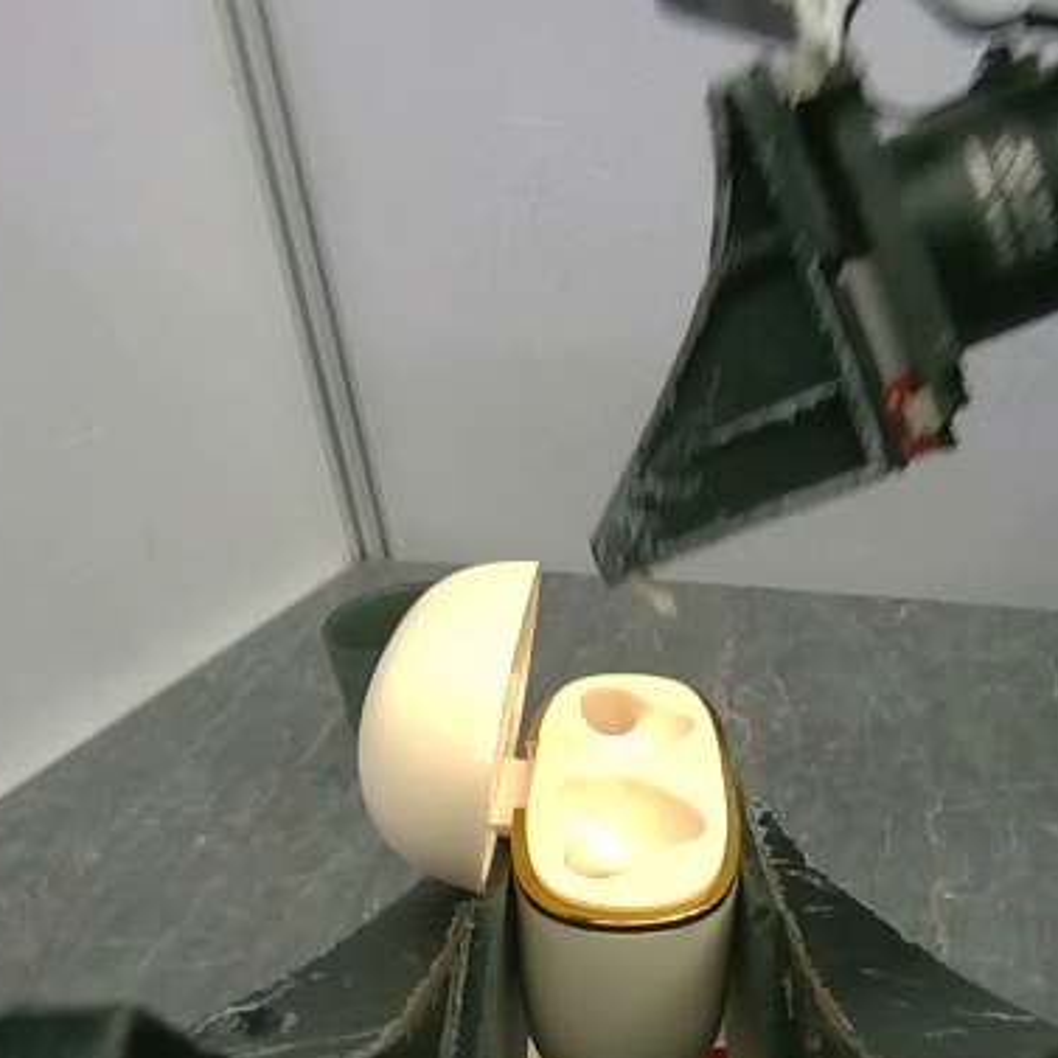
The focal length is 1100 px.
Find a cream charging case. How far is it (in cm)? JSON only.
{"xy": [615, 806], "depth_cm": 11.4}
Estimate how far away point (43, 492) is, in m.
0.703
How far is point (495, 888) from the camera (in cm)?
10.7
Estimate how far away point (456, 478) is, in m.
0.930
